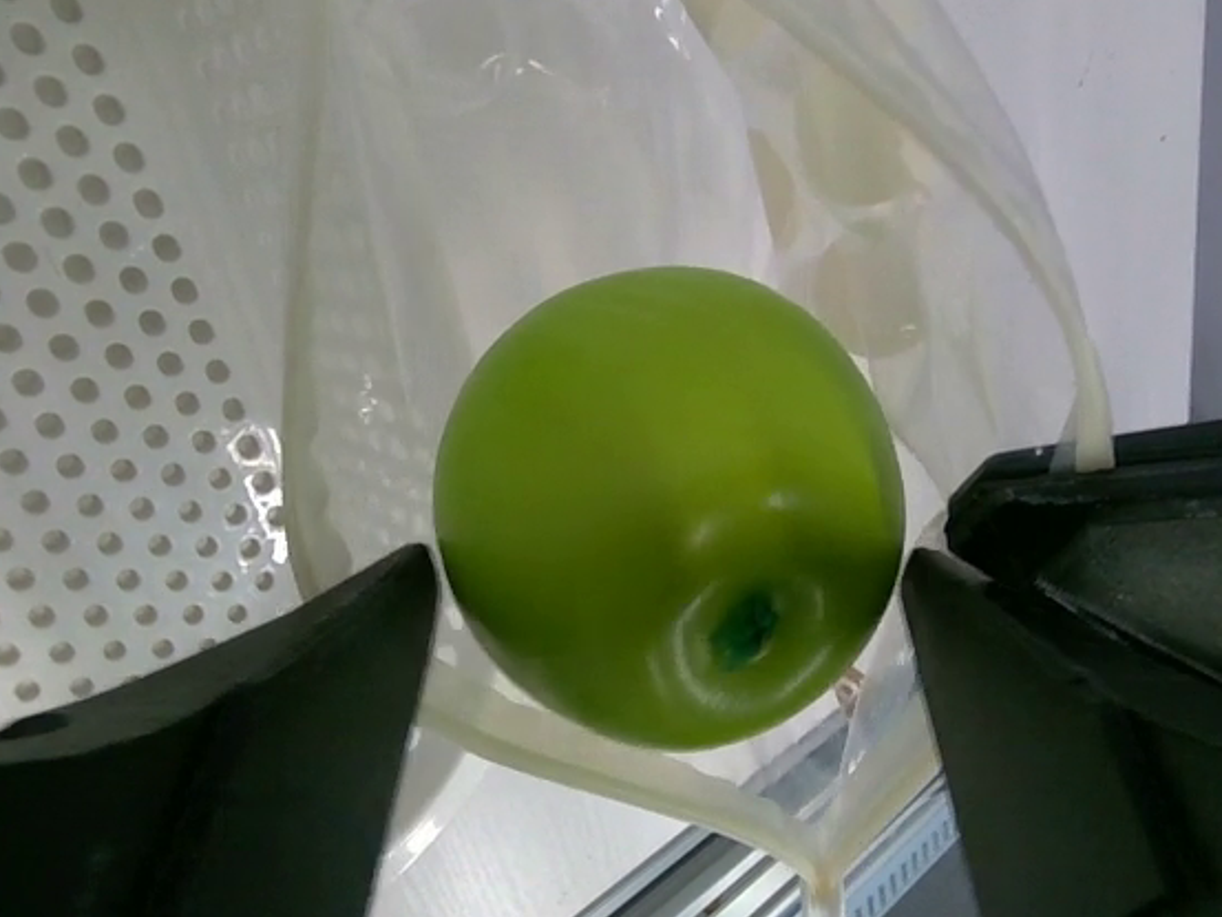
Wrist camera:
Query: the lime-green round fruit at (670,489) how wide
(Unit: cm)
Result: Best guess: 7.2 centimeters.
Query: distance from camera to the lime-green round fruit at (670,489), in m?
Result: I'd say 0.115 meters.
